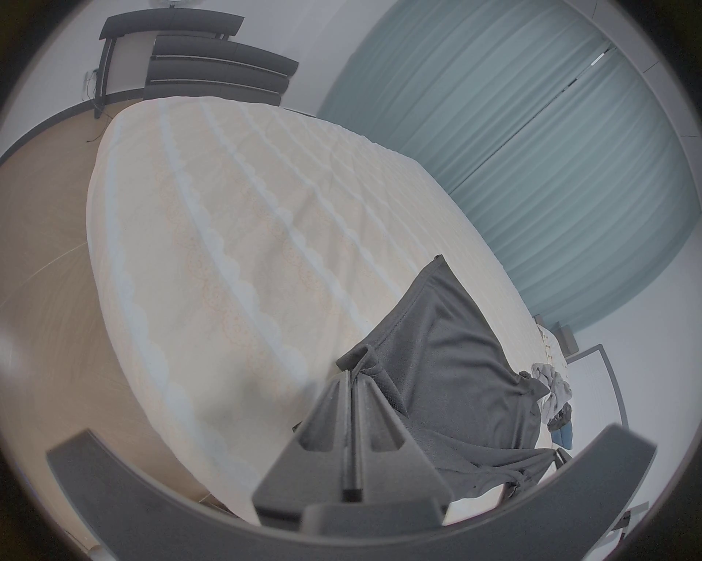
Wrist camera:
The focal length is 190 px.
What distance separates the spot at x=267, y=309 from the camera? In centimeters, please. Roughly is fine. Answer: 14 cm
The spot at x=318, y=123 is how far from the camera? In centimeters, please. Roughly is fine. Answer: 43 cm
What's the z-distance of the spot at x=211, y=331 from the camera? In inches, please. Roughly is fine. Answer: 4 in
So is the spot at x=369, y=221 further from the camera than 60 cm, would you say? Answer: no
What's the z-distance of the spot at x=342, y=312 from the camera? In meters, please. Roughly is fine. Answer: 0.18 m
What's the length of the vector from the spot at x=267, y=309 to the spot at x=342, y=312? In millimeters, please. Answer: 69 mm
